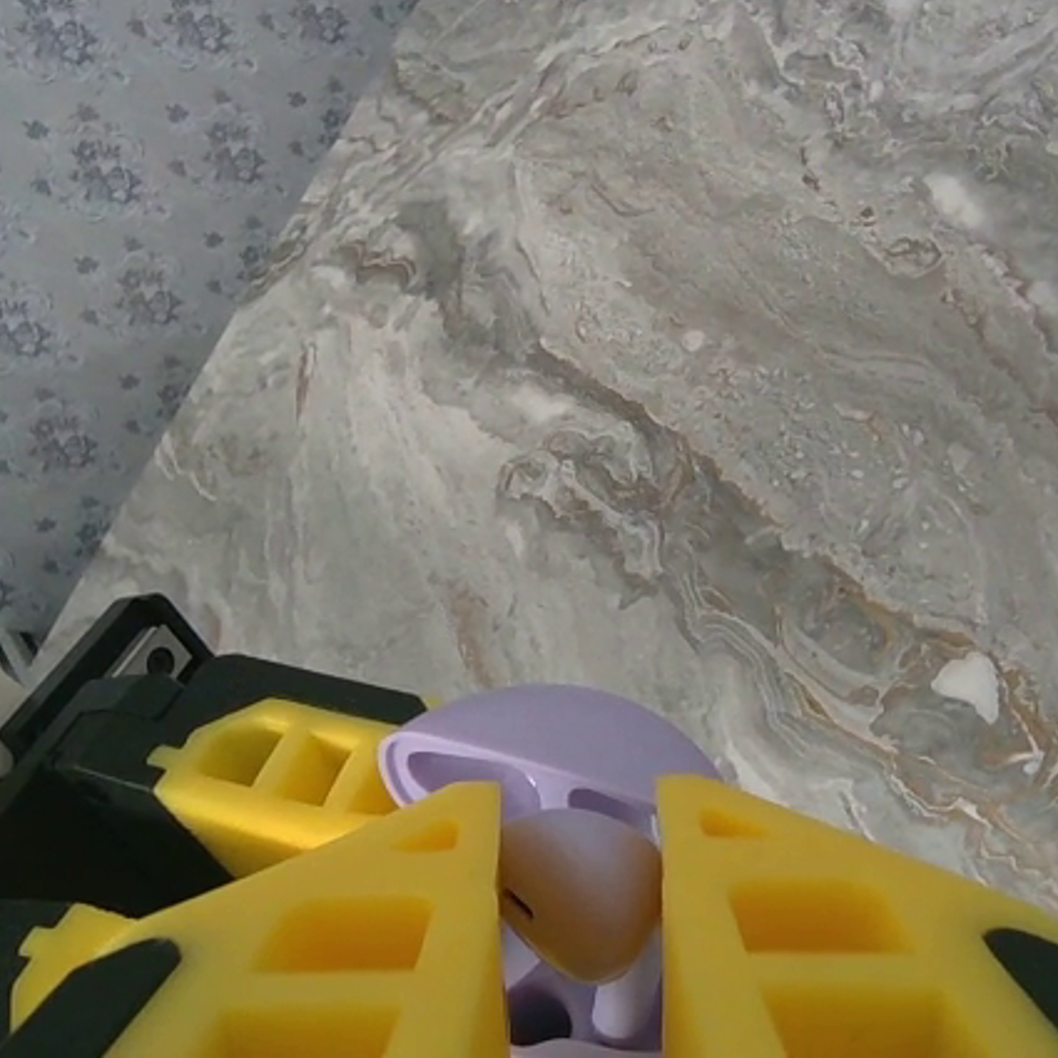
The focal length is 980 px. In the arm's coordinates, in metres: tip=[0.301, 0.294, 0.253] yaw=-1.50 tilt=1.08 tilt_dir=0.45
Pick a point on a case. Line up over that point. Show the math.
Case: at (543, 740)
Where the gripper would land: (579, 829)
Gap right in the picture: about -0.008 m
Gap up in the picture: about 0.012 m
Picture right, in the arm's axes = (cos(yaw), sin(yaw)) = (cos(-1.50), sin(-1.50)) = (0.071, -0.997)
Picture up, in the arm's axes = (-sin(yaw), cos(yaw)) = (0.997, 0.071)
Move = gap right * picture right + gap up * picture up = -0.008 * (0.071, -0.997) + 0.012 * (0.997, 0.071) = (0.011, 0.009) m
Goal = tip + move = (0.301, 0.294) + (0.011, 0.009) = (0.312, 0.303) m
Distance to move = sqrt(0.011^2 + 0.009^2) = 0.014 m
Already lined up (within 0.02 m)? 0.014 < 0.02, so yes
